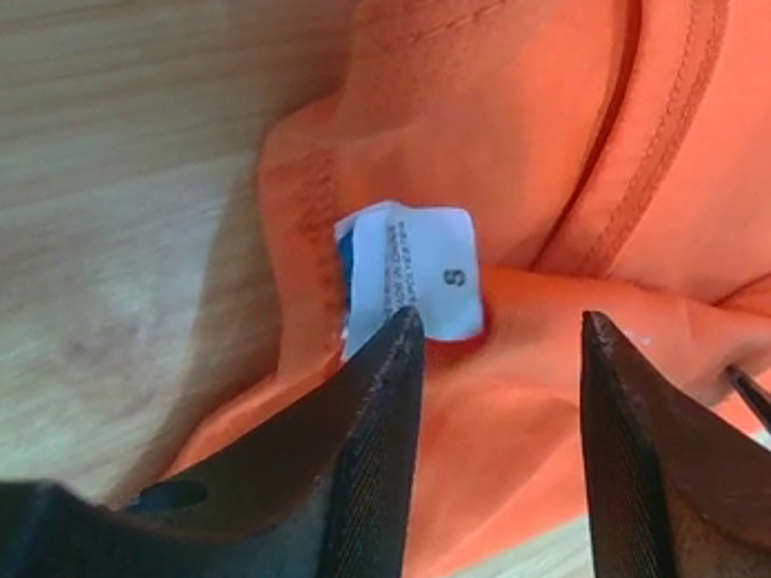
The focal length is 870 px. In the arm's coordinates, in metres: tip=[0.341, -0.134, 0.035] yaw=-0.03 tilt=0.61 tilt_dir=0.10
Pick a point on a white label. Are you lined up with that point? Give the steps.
White label: at (409, 256)
Going straight down, the gripper lands at: (465, 296)
Gap right in the picture ≈ -0.008 m
Gap up in the picture ≈ 0.011 m
Picture right, in the arm's axes = (cos(yaw), sin(yaw)) = (cos(-0.03), sin(-0.03)) = (1.000, -0.030)
Picture up, in the arm's axes = (-sin(yaw), cos(yaw)) = (0.030, 1.000)
Move = gap right × picture right + gap up × picture up = -0.008 × (1.000, -0.030) + 0.011 × (0.030, 1.000) = (-0.008, 0.011) m
Goal = tip + move = (0.341, -0.134) + (-0.008, 0.011) = (0.333, -0.123) m
Length of the move = √((-0.008)² + 0.011²) = 0.014 m
Lined up (within 0.02 m)? 0.014 < 0.02, so yes
